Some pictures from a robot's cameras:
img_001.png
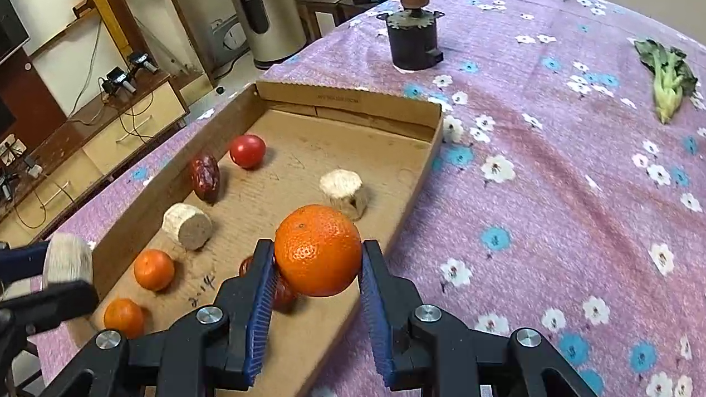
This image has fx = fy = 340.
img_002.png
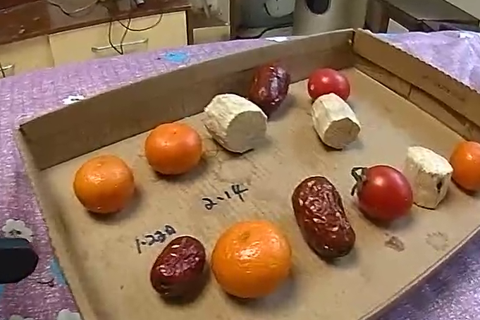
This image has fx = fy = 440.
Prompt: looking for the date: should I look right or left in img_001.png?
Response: left

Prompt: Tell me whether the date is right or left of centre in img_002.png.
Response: right

